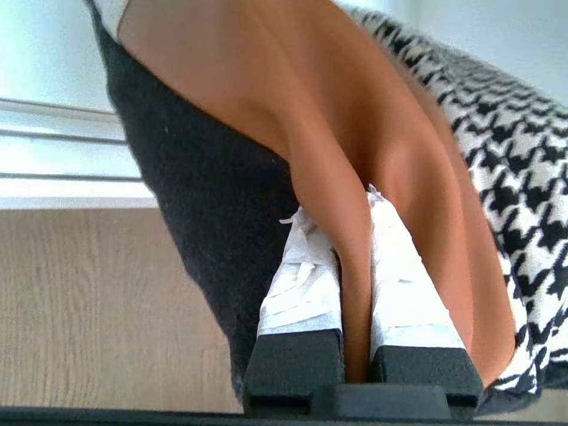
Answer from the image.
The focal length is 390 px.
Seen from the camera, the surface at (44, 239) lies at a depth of four hundred eighty-one millimetres.
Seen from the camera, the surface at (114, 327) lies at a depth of five hundred twenty-eight millimetres.
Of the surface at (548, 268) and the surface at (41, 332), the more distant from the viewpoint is the surface at (41, 332).
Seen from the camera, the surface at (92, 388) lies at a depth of five hundred ten millimetres.
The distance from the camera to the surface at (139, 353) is five hundred forty-seven millimetres.
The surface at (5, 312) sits four hundred fifty-eight millimetres from the camera.
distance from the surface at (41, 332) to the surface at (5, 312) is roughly forty-five millimetres
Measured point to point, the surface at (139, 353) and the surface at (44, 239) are one hundred ninety-six millimetres apart.
